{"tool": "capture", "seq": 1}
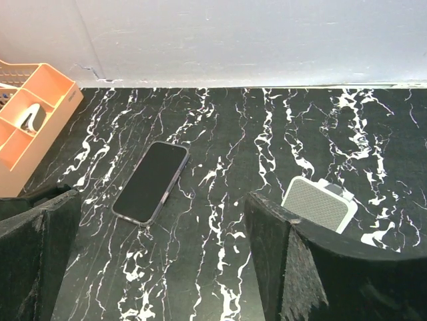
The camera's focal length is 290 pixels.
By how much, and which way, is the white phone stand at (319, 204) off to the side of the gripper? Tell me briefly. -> Around 0.162 metres to the right.
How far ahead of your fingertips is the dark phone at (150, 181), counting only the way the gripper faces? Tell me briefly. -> Close to 0.193 metres.
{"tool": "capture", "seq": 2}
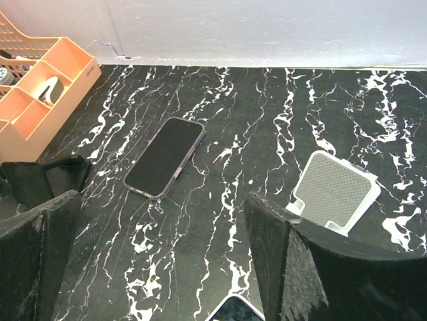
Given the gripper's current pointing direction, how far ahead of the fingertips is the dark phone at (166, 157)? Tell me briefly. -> Approx. 0.215 metres.
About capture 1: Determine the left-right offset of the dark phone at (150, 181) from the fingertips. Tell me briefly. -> Should be 0.030 metres to the left.
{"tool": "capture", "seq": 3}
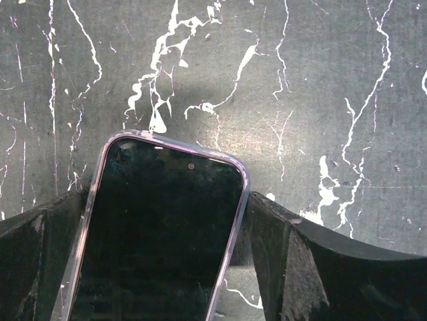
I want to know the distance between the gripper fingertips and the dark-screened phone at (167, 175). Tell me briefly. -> approx 0.012 metres
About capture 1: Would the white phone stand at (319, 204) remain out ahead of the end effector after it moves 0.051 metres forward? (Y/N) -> Y
